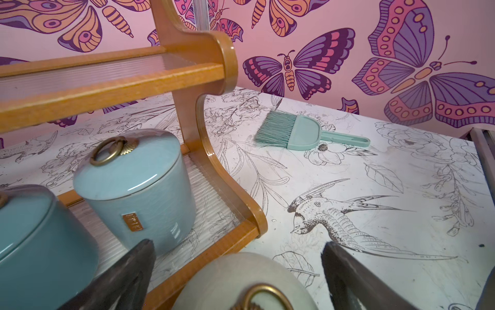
Operator: Say the move that gets the fingers lined up with the pale green tea canister at pixel column 131, row 179.
Robot: Translate 0.075 meters to the left and 0.018 meters up.
Operator: Please estimate how far the pale green tea canister at pixel column 131, row 179 lies ahead of the gripper tips along its pointing axis.
Robot: 0.038 meters forward.
